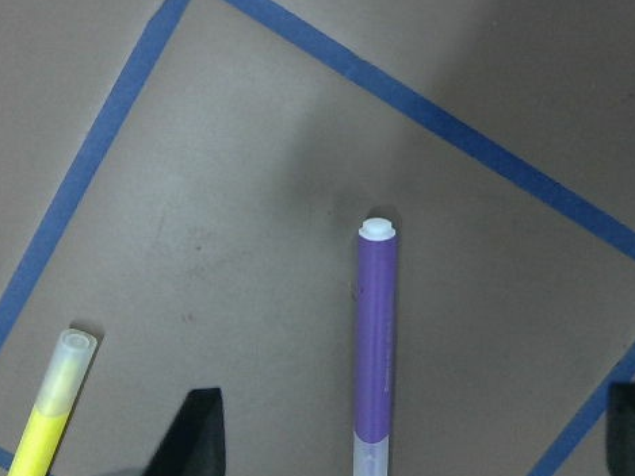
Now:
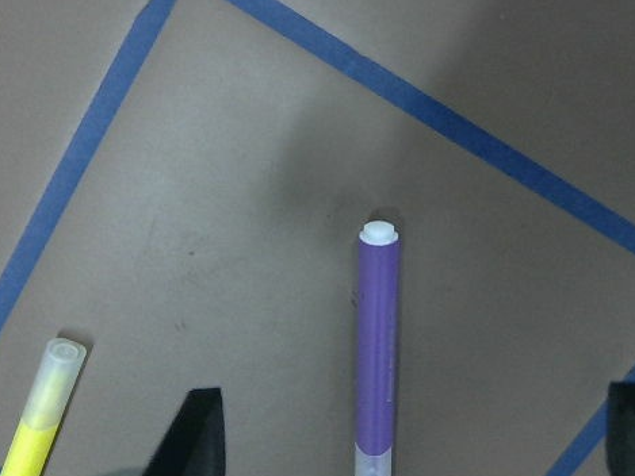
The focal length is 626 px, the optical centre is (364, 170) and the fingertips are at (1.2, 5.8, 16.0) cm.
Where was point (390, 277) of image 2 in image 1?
[388, 271]
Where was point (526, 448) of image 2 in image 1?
[518, 437]
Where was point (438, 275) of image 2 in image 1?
[433, 270]
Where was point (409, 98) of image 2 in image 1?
[407, 100]
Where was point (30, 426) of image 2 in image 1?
[43, 413]
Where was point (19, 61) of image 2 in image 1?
[39, 63]
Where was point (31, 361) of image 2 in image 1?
[44, 351]
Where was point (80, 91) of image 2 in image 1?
[94, 92]
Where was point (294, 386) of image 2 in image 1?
[295, 376]
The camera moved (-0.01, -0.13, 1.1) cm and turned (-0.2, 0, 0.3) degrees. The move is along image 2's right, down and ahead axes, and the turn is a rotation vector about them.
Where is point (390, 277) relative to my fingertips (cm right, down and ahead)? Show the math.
Same point in image 1: (388, 271)
Lens distortion: small
Corrected for the turn = (388, 271) rotated by (0.2, 0, -0.3) degrees = (389, 269)
Disparity in y = 269 - 277 = -8 px, too small to triangulate
Depth by eye ≈ 23.2 cm
Right of the camera = (x - centre x) * depth / focal length = (390 - 364) * 23.2 / 626 = 1.0 cm
Down from the camera = (y - centre y) * depth / focal length = (277 - 170) * 23.2 / 626 = 4.0 cm
From the fingertips = (right, down, depth) - fingertips = (1.0, 4.0, 23.2) - (1.2, 5.8, 16.0) = (-0.2, -1.8, 7.2) cm
Between the fingers? no
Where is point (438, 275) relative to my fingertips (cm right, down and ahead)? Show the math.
Same point in image 1: (433, 270)
Lens distortion: small
Corrected for the turn = (433, 270) rotated by (0.2, 0, -0.3) degrees = (433, 267)
Disparity in y = 267 - 275 = -8 px, too small to triangulate
Depth by eye ≈ 23.3 cm
Right of the camera = (x - centre x) * depth / focal length = (438 - 364) * 23.3 / 626 = 2.8 cm
Down from the camera = (y - centre y) * depth / focal length = (275 - 170) * 23.3 / 626 = 3.9 cm
From the fingertips = (right, down, depth) - fingertips = (2.8, 3.9, 23.3) - (1.2, 5.8, 16.0) = (1.6, -1.9, 7.3) cm
Between the fingers? no
